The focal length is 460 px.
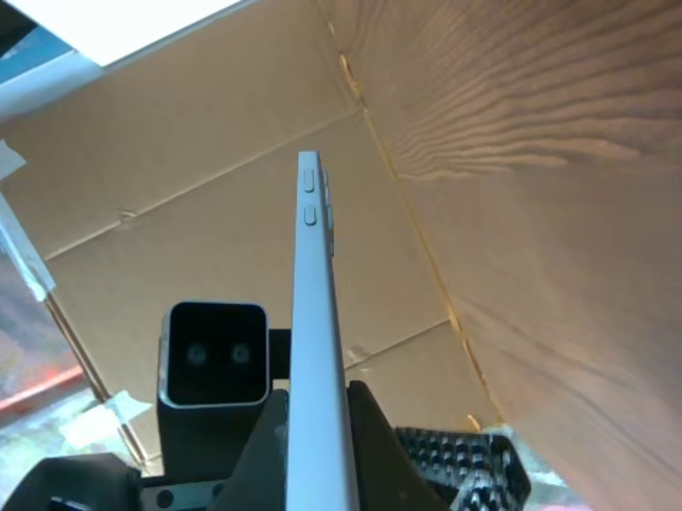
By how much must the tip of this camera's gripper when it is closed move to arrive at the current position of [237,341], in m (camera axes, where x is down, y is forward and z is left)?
(0.001, 0.093, 0.035)

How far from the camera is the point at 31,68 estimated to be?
632 mm

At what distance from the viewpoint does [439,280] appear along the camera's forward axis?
78.1cm

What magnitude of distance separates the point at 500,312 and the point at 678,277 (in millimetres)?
311

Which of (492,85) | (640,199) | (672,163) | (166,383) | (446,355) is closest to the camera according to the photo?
(166,383)

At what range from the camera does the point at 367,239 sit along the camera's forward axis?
0.759m

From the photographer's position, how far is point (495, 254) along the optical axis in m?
0.497

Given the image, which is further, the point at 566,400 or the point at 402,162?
the point at 402,162

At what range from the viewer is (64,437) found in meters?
0.744

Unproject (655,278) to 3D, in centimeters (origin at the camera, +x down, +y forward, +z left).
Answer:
(1.3, 28.1, -18.2)

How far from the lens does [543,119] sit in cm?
31.0

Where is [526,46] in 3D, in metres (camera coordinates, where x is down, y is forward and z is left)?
(-0.130, 0.292, -0.114)

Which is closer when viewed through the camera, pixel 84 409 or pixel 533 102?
pixel 533 102

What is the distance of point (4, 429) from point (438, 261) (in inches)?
30.37

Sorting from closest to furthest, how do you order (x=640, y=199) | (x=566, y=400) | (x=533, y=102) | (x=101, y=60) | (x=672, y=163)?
(x=672, y=163) < (x=640, y=199) < (x=533, y=102) < (x=566, y=400) < (x=101, y=60)

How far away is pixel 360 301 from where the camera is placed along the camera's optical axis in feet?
2.545

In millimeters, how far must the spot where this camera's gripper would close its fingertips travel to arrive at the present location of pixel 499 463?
61

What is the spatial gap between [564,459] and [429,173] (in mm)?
392

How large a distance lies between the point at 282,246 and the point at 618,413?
1.601 feet

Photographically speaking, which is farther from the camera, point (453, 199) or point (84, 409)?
point (84, 409)

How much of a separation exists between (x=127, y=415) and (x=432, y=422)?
528 mm

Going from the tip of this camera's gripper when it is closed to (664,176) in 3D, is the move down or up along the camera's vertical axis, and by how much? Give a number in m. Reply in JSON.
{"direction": "up", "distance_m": 0.074}

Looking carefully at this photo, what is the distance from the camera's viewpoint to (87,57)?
2.083ft

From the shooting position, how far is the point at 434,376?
0.817m

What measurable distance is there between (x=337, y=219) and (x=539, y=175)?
426mm

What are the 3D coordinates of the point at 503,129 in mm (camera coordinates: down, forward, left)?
(-97, 364, -124)

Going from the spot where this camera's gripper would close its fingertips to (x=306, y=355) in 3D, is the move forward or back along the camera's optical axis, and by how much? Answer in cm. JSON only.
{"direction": "back", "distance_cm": 1.8}
